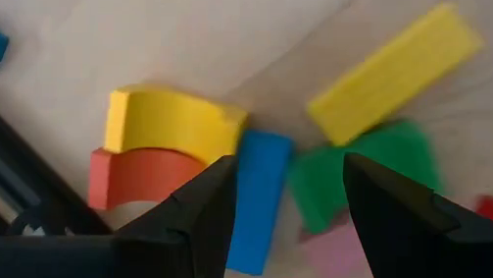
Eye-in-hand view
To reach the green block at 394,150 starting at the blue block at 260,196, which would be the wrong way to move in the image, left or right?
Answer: left
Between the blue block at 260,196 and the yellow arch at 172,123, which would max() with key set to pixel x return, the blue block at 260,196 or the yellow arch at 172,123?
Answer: the blue block
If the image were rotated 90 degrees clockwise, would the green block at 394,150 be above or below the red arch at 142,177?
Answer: below
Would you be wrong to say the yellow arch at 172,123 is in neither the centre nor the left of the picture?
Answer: yes
